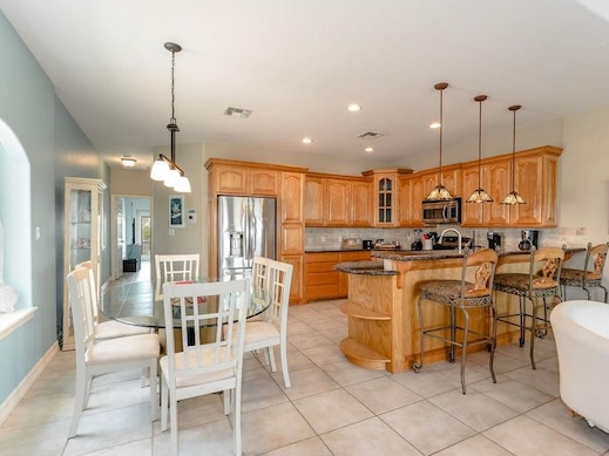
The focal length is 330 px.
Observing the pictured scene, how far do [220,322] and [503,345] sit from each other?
10.4 ft

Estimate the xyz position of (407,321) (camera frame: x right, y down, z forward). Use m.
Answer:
(0.94, 0.85, 2.94)

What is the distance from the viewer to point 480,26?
2.24 m

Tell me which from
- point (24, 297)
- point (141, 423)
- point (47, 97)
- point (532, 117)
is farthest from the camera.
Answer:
point (532, 117)

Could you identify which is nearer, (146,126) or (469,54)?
(469,54)

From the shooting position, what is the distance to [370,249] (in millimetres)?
6308

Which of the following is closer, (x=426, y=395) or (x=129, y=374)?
(x=426, y=395)

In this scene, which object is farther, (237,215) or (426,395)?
(237,215)

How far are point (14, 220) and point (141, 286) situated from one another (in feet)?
3.44

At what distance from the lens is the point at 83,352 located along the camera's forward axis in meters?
2.05

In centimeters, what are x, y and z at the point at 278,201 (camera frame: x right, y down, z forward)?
(-38, -42, 529)

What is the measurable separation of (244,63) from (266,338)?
2.27m

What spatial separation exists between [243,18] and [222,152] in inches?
132

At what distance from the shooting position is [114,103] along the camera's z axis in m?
3.98

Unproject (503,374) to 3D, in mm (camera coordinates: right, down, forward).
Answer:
(1727, 1267, 2739)

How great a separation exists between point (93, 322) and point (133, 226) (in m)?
10.7

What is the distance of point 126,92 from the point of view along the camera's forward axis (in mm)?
3617

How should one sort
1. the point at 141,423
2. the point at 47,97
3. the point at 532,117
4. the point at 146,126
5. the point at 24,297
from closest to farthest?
the point at 141,423 < the point at 24,297 < the point at 47,97 < the point at 532,117 < the point at 146,126

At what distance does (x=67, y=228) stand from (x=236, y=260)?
202 centimetres

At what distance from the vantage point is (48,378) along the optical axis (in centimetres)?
292

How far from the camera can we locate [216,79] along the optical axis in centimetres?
320

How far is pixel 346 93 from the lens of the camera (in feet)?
11.2

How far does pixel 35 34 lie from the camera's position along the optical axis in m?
2.61
